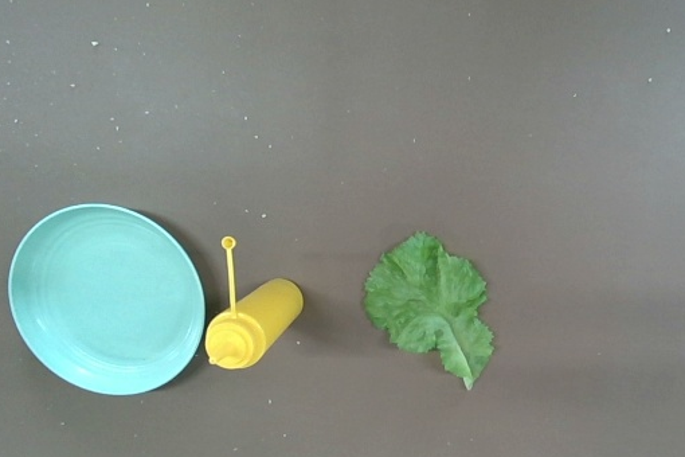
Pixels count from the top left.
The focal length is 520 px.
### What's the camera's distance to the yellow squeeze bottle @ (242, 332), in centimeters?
Roughly 39.8 cm.

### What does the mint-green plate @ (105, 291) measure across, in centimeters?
Roughly 19.6 cm.

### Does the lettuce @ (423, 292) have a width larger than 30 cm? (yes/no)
No.

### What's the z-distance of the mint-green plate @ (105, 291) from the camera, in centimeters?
Roughly 54.0 cm.

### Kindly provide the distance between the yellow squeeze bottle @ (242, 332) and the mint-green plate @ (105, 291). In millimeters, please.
Roughly 241 mm.

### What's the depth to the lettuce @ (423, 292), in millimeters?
Roughly 533 mm.

